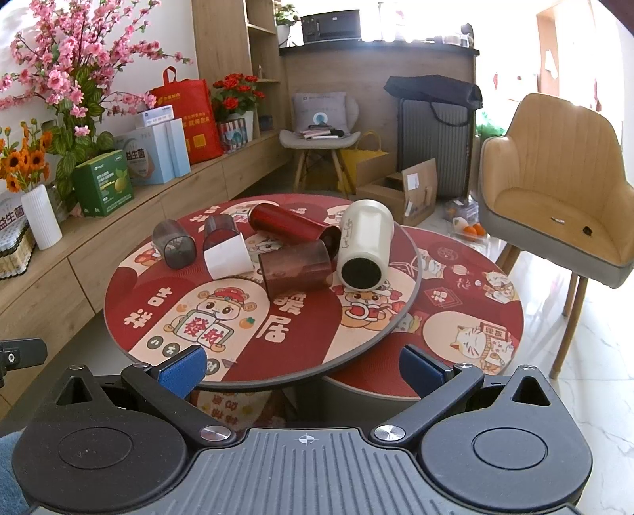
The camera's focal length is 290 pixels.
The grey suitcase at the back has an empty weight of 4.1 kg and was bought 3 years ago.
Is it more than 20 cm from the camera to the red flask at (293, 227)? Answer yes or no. Yes
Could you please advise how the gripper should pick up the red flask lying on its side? Please grip it gently around the middle of its body, as it could roll if it is nudged.
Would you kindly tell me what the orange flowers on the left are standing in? The orange flowers are standing in a white vase.
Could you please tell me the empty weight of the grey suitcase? The grey suitcase has an empty weight of 4.1 kg.
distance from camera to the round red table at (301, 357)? About 31.5 cm
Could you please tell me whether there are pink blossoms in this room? Yes, there are pink blossoms on the left side of the room.
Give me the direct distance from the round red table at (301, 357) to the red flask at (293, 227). About 22.8 cm
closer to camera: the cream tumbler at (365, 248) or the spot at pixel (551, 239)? The cream tumbler at (365, 248)
